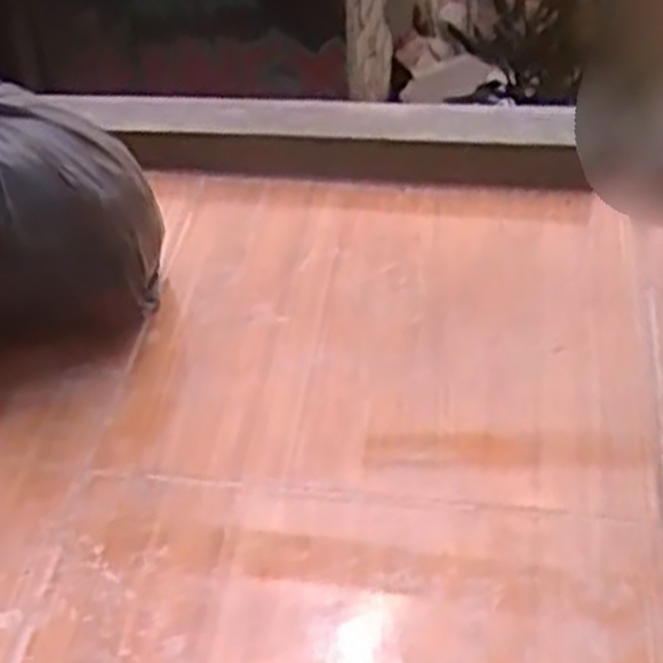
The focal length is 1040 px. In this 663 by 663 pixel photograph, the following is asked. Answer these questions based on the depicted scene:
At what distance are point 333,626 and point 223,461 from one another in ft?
0.551

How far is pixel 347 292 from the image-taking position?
2.946 ft

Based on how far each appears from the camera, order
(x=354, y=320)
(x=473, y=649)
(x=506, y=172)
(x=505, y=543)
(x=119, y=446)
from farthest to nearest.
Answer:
(x=506, y=172) → (x=354, y=320) → (x=119, y=446) → (x=505, y=543) → (x=473, y=649)

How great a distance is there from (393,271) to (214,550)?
1.081ft

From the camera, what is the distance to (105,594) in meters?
0.673

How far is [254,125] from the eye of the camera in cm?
103.7

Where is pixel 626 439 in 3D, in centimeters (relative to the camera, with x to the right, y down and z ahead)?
(21.3, 7.8, 76.0)

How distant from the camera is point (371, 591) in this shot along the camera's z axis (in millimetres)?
662

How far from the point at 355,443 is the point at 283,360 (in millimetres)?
110

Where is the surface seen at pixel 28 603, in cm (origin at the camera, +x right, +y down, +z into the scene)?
(-20.0, 17.9, 66.9)

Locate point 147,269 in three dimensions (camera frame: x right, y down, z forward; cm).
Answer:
(-14.9, -5.1, 84.1)

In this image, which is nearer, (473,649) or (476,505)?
(473,649)

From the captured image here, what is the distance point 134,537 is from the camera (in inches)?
27.98

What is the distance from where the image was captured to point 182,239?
3.137ft

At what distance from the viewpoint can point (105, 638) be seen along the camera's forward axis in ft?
2.106

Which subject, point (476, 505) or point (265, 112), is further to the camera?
point (265, 112)

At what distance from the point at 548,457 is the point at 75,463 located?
346 mm

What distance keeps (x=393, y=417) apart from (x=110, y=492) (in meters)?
0.216

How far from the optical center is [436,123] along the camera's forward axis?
3.368 feet

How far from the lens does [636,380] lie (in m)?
0.805

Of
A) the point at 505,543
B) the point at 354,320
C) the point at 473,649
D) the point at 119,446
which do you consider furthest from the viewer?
the point at 354,320

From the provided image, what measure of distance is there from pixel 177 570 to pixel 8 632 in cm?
11.5

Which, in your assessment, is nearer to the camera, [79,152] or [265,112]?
[79,152]
